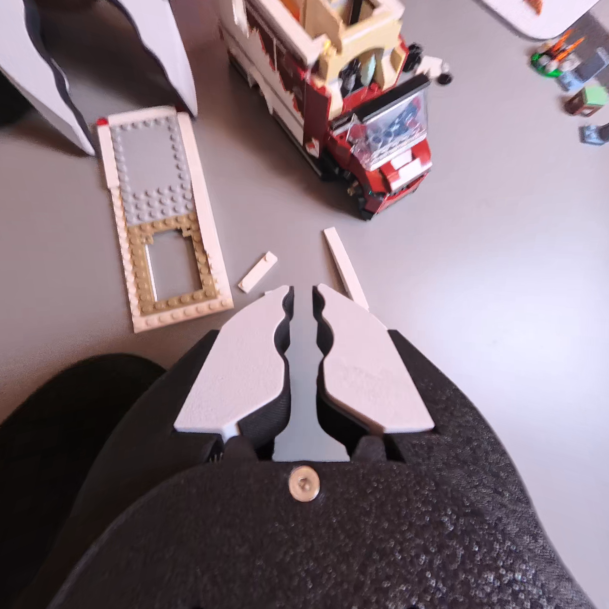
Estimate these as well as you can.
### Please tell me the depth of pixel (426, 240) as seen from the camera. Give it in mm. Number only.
190

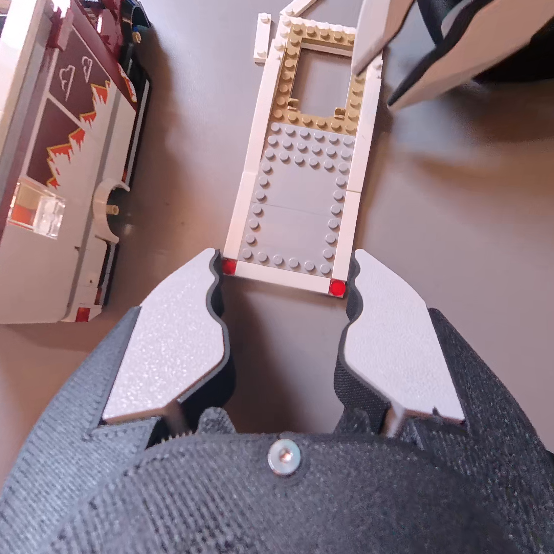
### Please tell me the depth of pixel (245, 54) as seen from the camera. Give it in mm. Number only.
164

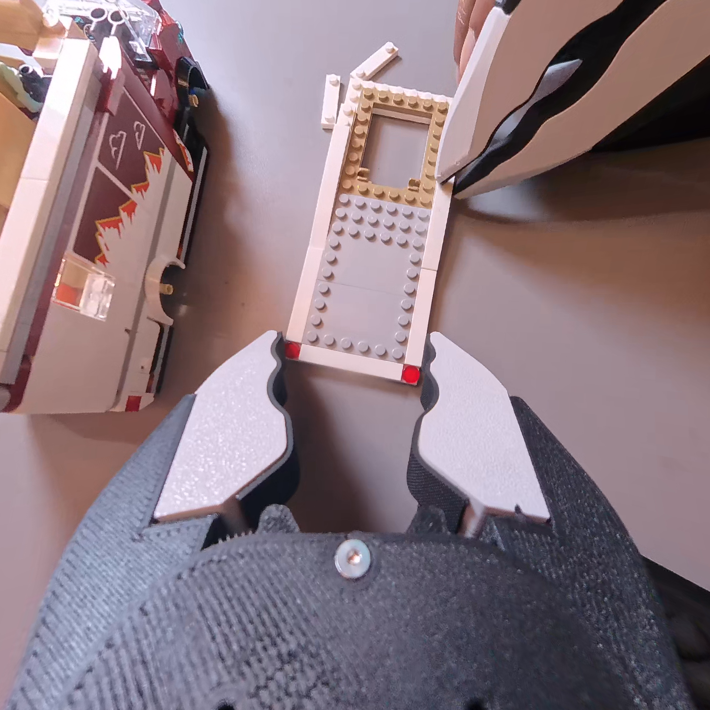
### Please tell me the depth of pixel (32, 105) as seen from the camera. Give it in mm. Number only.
114

